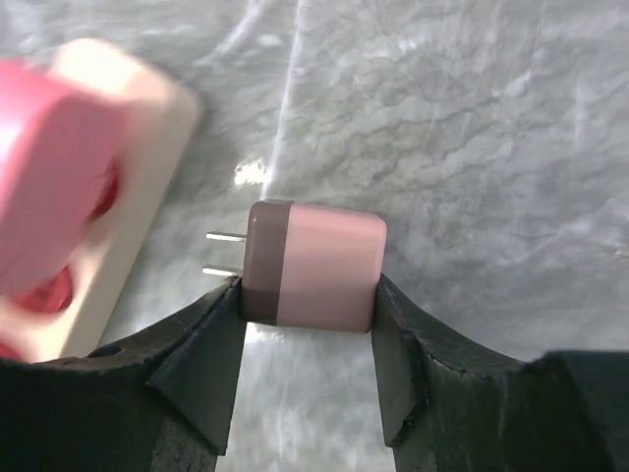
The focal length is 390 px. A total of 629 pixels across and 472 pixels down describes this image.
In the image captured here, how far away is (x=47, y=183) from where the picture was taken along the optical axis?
10.2cm

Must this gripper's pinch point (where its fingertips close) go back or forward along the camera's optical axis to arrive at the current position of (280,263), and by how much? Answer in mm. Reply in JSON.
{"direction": "back", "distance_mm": 26}

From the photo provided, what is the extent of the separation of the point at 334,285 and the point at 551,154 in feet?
0.368

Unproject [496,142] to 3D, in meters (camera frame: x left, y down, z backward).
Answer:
(-0.074, -0.039, -0.163)

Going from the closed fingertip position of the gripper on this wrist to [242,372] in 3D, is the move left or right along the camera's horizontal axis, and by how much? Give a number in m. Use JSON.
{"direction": "left", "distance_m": 0.032}

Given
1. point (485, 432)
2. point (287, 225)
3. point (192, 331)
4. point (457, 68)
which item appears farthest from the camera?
point (457, 68)

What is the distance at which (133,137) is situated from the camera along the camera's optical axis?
0.142 m

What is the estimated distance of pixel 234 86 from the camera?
0.546 ft

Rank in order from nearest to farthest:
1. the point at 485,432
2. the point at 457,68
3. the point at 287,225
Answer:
1. the point at 485,432
2. the point at 287,225
3. the point at 457,68

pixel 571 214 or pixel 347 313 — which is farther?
pixel 571 214

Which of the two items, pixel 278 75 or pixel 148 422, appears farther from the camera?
pixel 278 75

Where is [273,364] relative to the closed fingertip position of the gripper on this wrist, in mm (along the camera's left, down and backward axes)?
(17, 42, -29)

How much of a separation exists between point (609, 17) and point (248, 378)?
0.218 meters

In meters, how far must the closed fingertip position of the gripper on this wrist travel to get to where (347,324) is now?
0.029

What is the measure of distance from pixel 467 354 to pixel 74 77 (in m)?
0.159

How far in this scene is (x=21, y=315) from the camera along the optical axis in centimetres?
15.1

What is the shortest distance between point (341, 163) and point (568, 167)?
0.096 m

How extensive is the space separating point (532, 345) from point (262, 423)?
0.419ft

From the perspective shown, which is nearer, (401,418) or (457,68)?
(401,418)

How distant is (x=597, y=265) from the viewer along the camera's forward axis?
0.165 meters

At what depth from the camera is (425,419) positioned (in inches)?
2.80

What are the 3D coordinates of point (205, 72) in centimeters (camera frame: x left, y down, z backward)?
(5.0, -7.0, -16.7)

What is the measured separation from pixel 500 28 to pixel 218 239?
149 mm

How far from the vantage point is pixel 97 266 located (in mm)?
148

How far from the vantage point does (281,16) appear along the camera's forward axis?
6.40 inches

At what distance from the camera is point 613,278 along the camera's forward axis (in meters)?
0.165

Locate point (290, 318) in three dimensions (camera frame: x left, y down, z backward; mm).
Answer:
(10, 27, -126)
